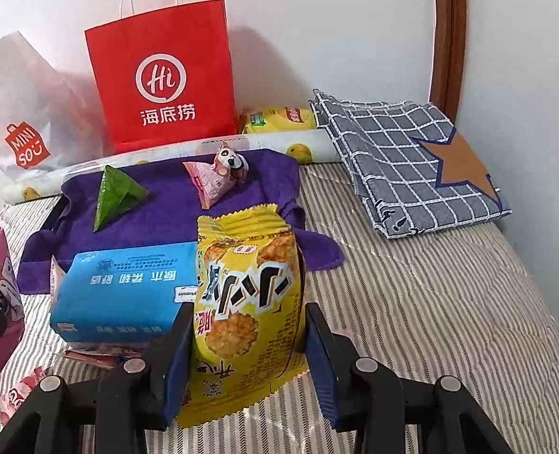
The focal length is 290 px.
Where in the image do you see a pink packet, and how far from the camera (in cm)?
(207, 181), 36.6 cm

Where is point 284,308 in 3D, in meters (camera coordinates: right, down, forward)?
(0.002, 0.026, 0.091)

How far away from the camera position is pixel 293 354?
103 mm

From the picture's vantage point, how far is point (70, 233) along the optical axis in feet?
1.092

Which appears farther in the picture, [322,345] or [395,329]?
[395,329]

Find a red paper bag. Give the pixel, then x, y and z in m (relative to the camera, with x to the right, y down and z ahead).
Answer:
(165, 82), at (-0.174, -0.230, 0.393)

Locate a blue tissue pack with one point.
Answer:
(122, 291)

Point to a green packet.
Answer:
(115, 195)

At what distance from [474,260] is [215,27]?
0.471 m

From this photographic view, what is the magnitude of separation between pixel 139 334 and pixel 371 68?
2.049 ft

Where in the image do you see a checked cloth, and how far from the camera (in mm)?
(406,162), 411 mm

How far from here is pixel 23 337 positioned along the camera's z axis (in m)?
0.209

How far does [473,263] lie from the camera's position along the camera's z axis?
0.303 meters

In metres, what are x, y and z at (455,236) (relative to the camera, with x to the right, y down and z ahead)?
(0.239, 0.011, 0.341)

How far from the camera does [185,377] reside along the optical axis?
0.084 metres

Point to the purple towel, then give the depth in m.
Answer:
(169, 210), 0.371 m

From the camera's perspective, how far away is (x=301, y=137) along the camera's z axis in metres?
0.451

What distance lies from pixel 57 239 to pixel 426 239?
484mm

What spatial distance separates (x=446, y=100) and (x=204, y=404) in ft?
2.348

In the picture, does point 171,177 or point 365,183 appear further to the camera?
point 171,177

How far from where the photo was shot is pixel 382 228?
1.102 ft

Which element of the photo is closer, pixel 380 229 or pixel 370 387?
pixel 370 387

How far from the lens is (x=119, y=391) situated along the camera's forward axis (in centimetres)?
5.9
